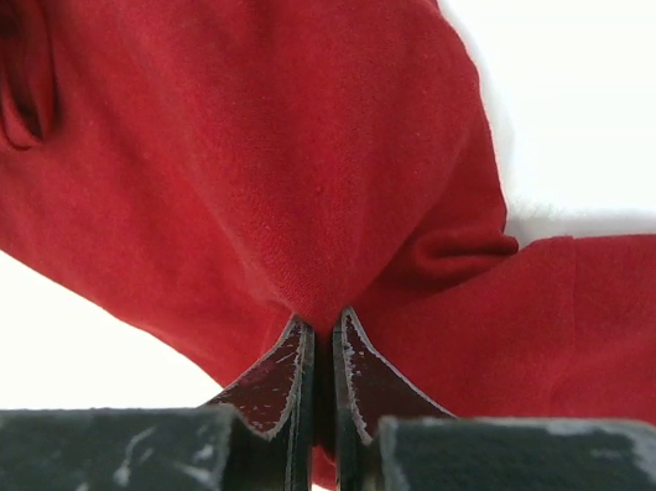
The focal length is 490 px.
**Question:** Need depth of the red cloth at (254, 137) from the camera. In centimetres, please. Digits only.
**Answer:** 15.3

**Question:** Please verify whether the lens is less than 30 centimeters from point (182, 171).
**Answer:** yep

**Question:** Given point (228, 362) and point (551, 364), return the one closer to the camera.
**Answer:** point (551, 364)

